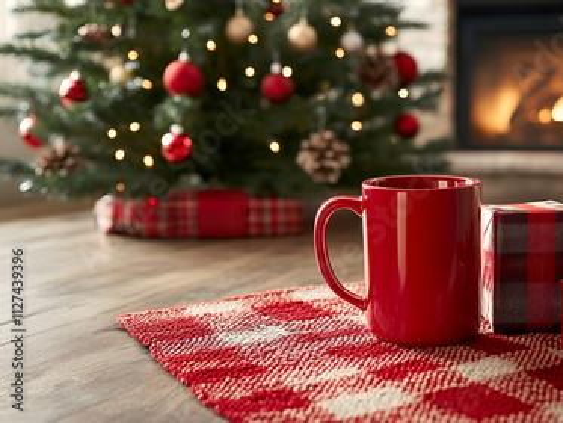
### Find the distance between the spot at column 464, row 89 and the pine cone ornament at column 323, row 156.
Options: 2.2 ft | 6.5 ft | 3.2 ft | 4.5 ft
2.2 ft

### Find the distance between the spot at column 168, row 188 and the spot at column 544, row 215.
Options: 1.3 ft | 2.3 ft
2.3 ft

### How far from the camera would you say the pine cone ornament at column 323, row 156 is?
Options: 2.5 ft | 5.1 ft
5.1 ft

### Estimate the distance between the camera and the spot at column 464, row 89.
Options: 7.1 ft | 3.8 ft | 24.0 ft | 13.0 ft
7.1 ft

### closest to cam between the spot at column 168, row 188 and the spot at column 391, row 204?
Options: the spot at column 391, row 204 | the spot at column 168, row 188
the spot at column 391, row 204

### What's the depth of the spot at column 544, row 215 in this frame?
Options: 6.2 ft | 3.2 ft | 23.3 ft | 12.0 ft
3.2 ft

